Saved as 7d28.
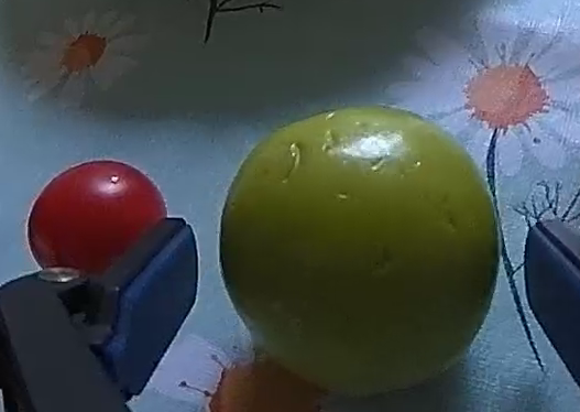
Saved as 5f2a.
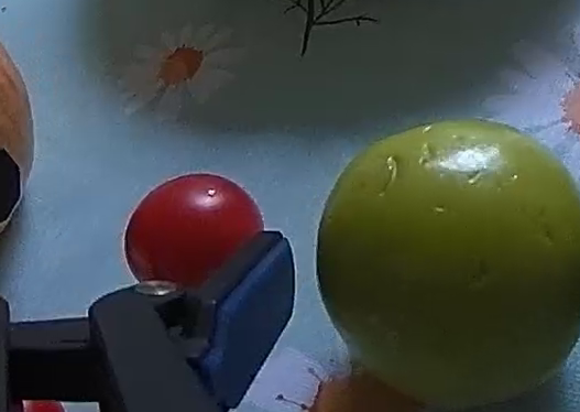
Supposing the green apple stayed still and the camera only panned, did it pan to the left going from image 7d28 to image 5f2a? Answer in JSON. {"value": "yes"}
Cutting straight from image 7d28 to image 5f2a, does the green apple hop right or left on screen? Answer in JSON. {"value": "right"}
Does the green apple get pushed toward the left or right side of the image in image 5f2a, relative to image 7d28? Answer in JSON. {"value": "right"}
